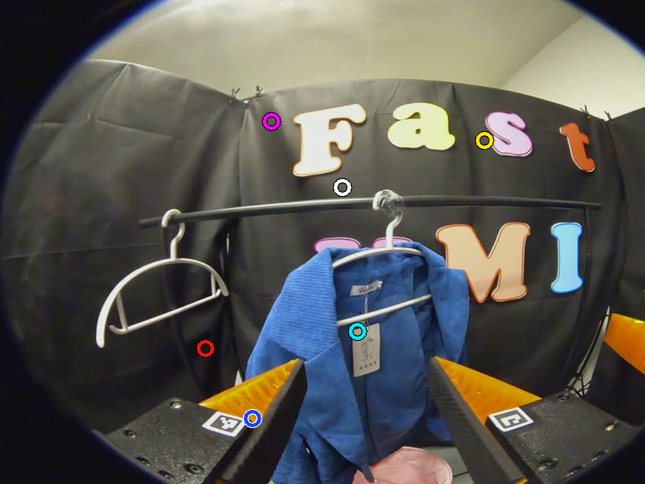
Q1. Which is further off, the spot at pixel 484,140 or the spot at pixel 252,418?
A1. The farther one is the spot at pixel 484,140.

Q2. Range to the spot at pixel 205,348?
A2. 26.4 inches or so.

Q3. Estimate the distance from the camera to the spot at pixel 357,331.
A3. About 12.0 inches from the camera.

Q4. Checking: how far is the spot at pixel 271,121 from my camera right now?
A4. The camera is 33.6 inches from the spot at pixel 271,121.

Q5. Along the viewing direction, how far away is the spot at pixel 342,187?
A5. I'd estimate 29.8 inches.

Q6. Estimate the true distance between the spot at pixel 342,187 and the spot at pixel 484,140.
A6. It's about 20.5 inches.

